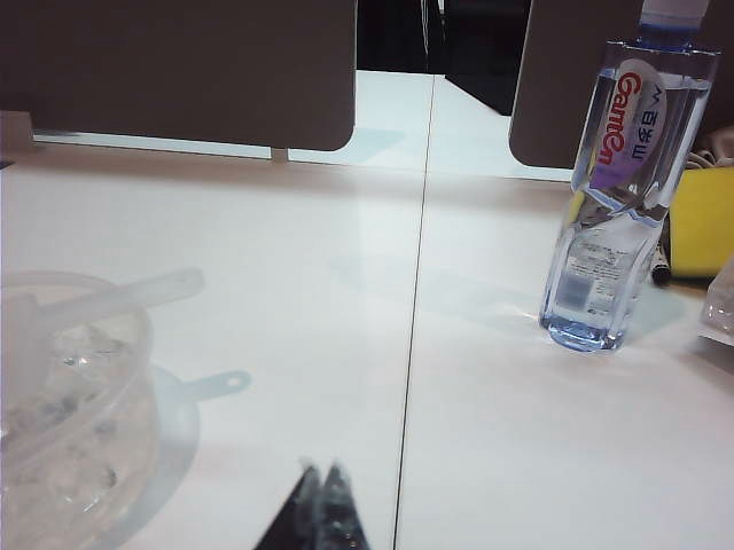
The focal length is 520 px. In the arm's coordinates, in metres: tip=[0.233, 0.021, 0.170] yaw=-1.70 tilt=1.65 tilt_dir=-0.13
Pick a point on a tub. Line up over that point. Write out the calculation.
Tub: at (69, 402)
Spot straight below the gripper: below the picture
Error right in the picture: about -0.152 m
Error up in the picture: about 0.148 m
Picture right, in the arm's axes = (cos(yaw), sin(yaw)) = (cos(-1.70), sin(-1.70)) = (-0.129, -0.992)
Picture up, in the arm's axes = (-sin(yaw), cos(yaw)) = (0.992, -0.129)
Move = error right * picture right + error up * picture up = -0.152 * (-0.129, -0.992) + 0.148 * (0.992, -0.129) = (0.166, 0.132) m
Goal = tip + move = (0.233, 0.021) + (0.166, 0.132) = (0.399, 0.153) m
Distance to move = sqrt(0.166^2 + 0.132^2) = 0.212 m
Lined up before the move (within 0.02 m)? 0.212 >= 0.02, so no
